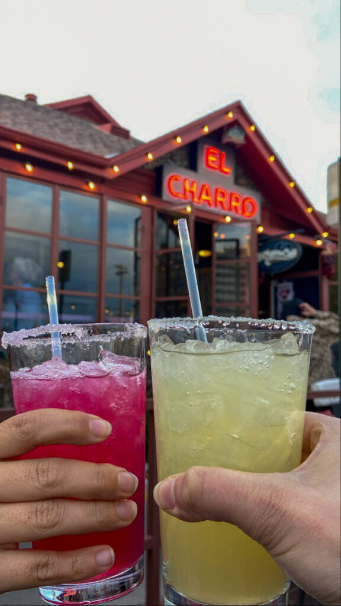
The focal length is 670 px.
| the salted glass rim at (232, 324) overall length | 8.7 cm |
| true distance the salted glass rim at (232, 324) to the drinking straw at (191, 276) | 4.7 cm |
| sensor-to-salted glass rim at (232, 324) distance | 34.6 cm |
